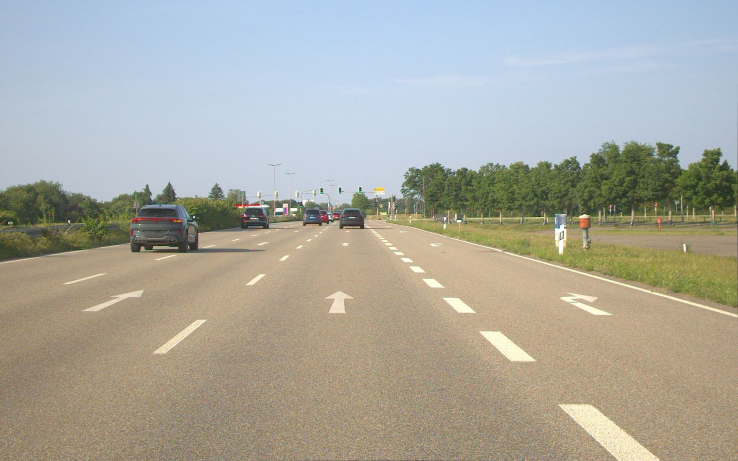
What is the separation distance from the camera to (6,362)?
12690 mm

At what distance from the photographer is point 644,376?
1199 cm

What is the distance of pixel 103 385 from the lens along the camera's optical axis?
439 inches

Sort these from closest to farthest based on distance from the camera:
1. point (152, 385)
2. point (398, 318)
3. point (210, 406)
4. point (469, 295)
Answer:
point (210, 406), point (152, 385), point (398, 318), point (469, 295)

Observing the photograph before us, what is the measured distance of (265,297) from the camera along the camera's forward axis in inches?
850

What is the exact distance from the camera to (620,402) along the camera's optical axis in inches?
403

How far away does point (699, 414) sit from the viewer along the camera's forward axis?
9.81 metres

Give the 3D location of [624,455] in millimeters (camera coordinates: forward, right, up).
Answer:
(8129, 1592, -1408)

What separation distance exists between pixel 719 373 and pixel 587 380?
4.80 feet

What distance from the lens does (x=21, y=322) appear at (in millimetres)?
16701

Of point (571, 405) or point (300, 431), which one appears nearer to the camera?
point (300, 431)

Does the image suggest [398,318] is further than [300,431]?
Yes

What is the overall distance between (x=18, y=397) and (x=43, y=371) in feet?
5.41

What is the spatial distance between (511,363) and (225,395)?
340 cm

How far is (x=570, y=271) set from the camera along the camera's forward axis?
30.6 meters

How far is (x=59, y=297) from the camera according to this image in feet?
69.9

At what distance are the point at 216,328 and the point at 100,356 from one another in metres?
3.17

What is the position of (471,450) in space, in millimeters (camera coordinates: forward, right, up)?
(8186, 654, -1390)

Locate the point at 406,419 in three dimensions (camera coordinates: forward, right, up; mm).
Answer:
(9482, 283, -1387)

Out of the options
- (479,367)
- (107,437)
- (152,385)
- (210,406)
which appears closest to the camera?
(107,437)

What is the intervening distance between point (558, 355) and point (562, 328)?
308cm

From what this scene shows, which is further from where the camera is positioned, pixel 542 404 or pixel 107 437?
pixel 542 404

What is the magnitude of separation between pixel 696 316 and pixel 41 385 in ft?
34.4
